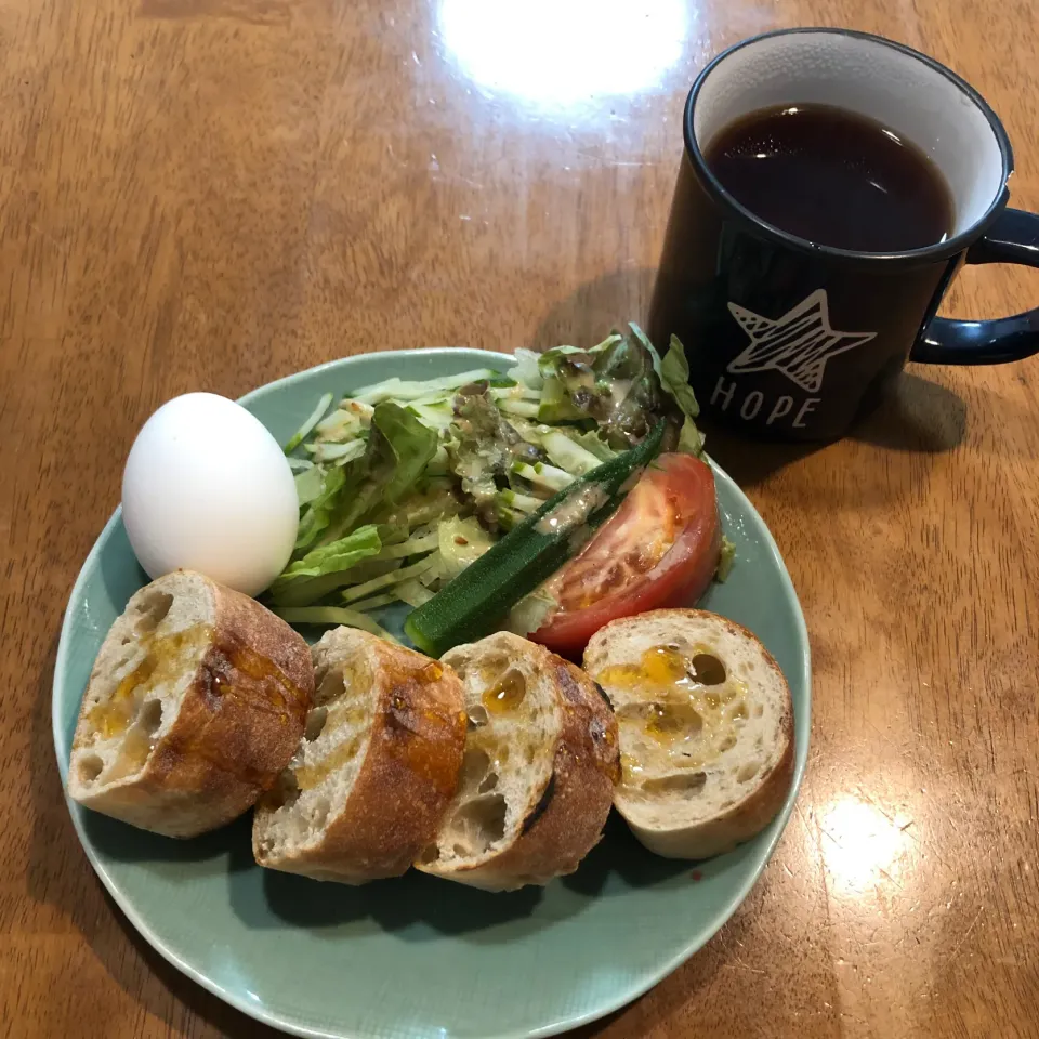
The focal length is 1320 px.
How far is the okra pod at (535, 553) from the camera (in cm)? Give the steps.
Endpoints: (410, 640), (667, 427)
True span: about 9.6 cm
Apparent span = sqrt((667 - 410)^2 + (640 - 427)^2) = 334 px
Depth = focal length * true span / apparent span = 1320 * 9.6 / 334 = 37.9 cm
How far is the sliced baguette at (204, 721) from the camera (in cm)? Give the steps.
Endpoints: (239, 593), (146, 830)
True span: about 6.3 cm
Apparent span = sqrt((239 - 146)^2 + (830 - 593)^2) = 255 px
Depth = focal length * true span / apparent span = 1320 * 6.3 / 255 = 32.6 cm
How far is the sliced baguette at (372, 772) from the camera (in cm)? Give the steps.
Endpoints: (403, 646), (322, 880)
True span: about 6.1 cm
Apparent span = sqrt((403 - 322)^2 + (880 - 646)^2) = 248 px
Depth = focal length * true span / apparent span = 1320 * 6.1 / 248 = 32.5 cm
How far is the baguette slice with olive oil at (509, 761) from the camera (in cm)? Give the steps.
Endpoints: (506, 631), (506, 892)
True span: about 6.5 cm
Apparent span = 892 - 631 = 261 px
Depth = focal length * true span / apparent span = 1320 * 6.5 / 261 = 32.9 cm
